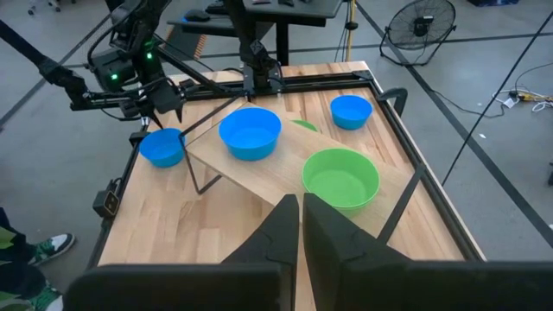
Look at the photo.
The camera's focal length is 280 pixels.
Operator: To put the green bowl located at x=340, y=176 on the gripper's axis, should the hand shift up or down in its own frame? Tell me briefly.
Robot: Go down.
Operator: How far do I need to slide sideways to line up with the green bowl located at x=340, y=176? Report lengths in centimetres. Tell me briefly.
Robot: It comes to 10.1 centimetres to the right.
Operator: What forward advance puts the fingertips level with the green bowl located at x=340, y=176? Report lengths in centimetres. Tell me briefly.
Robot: Something like 33.9 centimetres.
